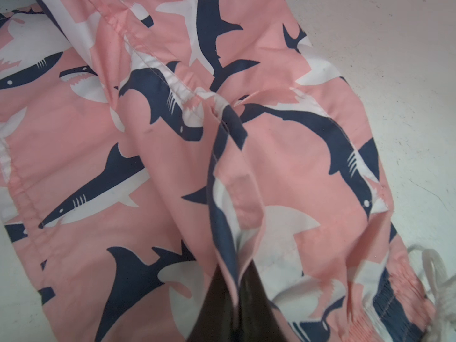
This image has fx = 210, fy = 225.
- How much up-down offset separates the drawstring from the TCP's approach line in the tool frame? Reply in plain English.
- 6.7cm down relative to the gripper axis.
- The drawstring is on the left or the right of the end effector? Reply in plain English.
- Confirmed: right.
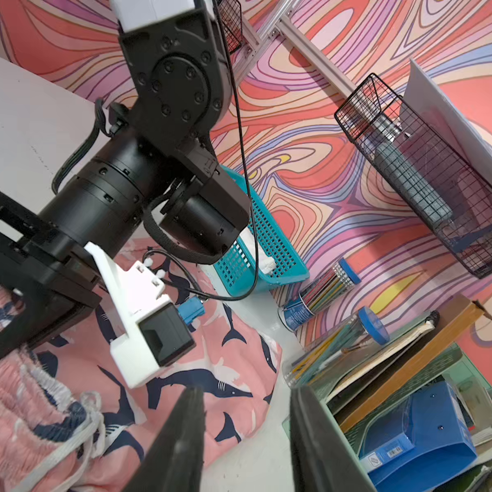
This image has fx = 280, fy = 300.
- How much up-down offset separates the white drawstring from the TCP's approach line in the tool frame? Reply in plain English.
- 9.5cm down relative to the gripper axis.
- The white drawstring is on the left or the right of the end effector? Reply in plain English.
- Confirmed: left.
